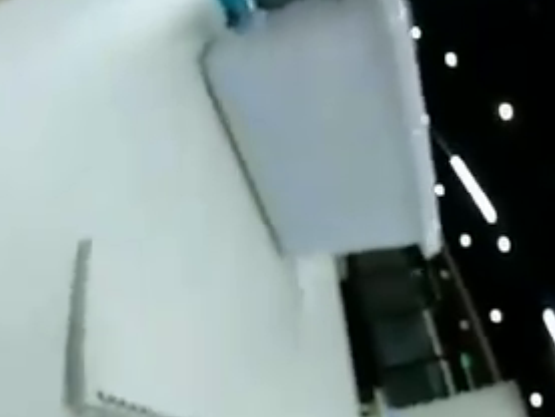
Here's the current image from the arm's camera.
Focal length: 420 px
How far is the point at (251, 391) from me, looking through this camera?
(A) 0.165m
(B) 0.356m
(B) 0.356m
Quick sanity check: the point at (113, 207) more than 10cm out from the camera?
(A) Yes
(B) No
(A) Yes
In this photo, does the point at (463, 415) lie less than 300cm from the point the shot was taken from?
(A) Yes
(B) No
(B) No
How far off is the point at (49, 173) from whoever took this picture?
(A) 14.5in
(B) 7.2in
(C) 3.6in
(B) 7.2in
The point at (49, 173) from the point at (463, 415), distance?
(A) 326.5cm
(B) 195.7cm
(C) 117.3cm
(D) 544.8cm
(D) 544.8cm
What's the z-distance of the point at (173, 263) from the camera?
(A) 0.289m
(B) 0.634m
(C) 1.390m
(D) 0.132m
(A) 0.289m
